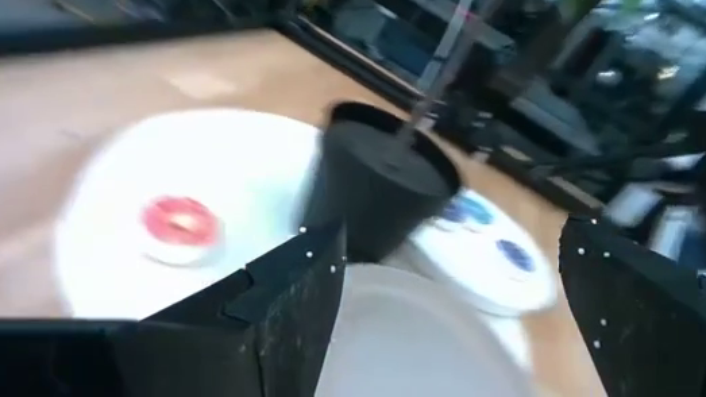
How far into the scene is the plant pot seen at (385, 195), counting from the camera in centimetres? Digits only.
=> 28.9
How much more must the gripper move forward for its fingers to be level with the white plate seen at (415, 347) in centimetres? Digits only.
=> 14.7
How much lateral travel brings the tool tip in line with the plant pot seen at (385, 195) in centimetres?
=> left by 2.0
